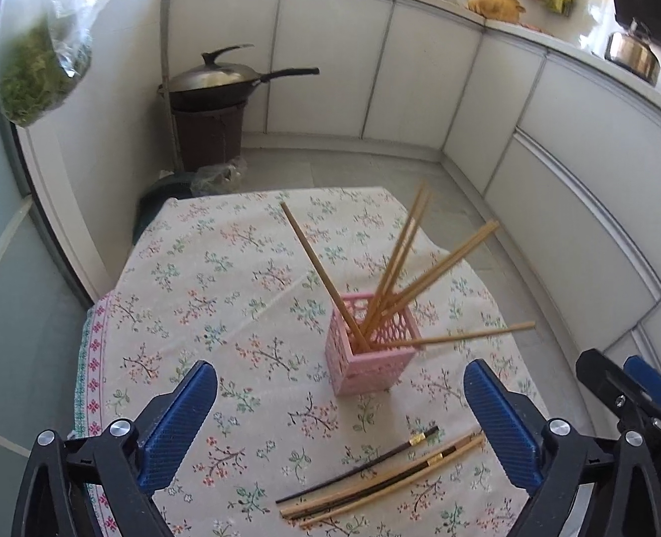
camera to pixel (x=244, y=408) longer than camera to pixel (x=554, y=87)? nope
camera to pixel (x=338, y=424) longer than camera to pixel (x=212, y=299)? nope
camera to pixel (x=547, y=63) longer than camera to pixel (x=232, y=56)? nope
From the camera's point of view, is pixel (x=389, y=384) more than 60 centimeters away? nope
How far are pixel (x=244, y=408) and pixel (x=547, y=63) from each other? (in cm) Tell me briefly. It's about 116.1 centimeters.
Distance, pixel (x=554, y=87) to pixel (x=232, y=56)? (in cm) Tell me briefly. About 107.7 centimeters.
